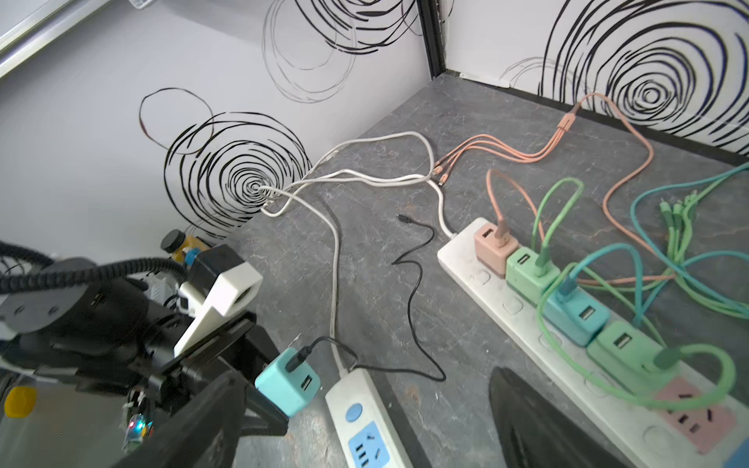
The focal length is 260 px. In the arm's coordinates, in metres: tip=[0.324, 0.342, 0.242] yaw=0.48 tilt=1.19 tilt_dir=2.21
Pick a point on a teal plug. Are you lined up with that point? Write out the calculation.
Teal plug: pixel (290, 389)
Going straight down, the gripper lands at: (447, 433)
Gap right in the picture ≈ -0.098 m
Gap up in the picture ≈ 0.020 m
Picture right, in the arm's axes = (cos(yaw), sin(yaw)) = (cos(0.48), sin(0.48)) = (0.887, 0.462)
Picture up, in the arm's axes = (-sin(yaw), cos(yaw)) = (-0.462, 0.887)
Move = gap right · picture right + gap up · picture up = -0.098 · (0.887, 0.462) + 0.020 · (-0.462, 0.887) = (-0.096, -0.028) m
Target = tip + move = (0.324, 0.342) + (-0.096, -0.028) = (0.228, 0.314) m
Distance to move = √((-0.096)² + (-0.028)²) = 0.100 m
Lined up (within 0.02 m)? 0.100 ≥ 0.02, so no
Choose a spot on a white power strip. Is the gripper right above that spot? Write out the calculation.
White power strip: pixel (368, 436)
Going straight down, the gripper lands at: (447, 433)
Gap right in the picture ≈ -0.075 m
Gap up in the picture ≈ -0.001 m
Picture right, in the arm's axes = (cos(yaw), sin(yaw)) = (cos(0.48), sin(0.48)) = (0.887, 0.462)
Picture up, in the arm's axes = (-sin(yaw), cos(yaw)) = (-0.462, 0.887)
Move = gap right · picture right + gap up · picture up = -0.075 · (0.887, 0.462) + (-0.001) · (-0.462, 0.887) = (-0.066, -0.036) m
Target = tip + move = (0.324, 0.342) + (-0.066, -0.036) = (0.258, 0.306) m
Distance to move = √((-0.066)² + (-0.036)²) = 0.075 m
Lined up (within 0.02 m)? 0.075 ≥ 0.02, so no
